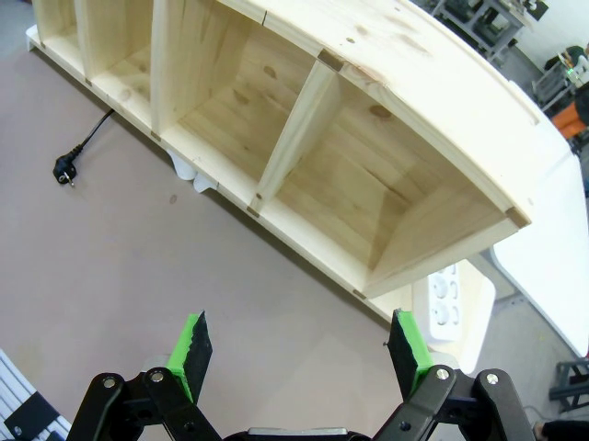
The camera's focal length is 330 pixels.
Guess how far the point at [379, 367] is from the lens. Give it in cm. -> about 49.3 cm
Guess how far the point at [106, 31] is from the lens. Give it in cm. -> about 39.7 cm
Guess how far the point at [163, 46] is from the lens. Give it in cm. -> about 30.9 cm
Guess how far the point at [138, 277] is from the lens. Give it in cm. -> about 43.1 cm
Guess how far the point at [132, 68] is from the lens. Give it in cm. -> about 48.2 cm
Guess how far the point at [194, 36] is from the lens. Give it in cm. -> about 34.2 cm
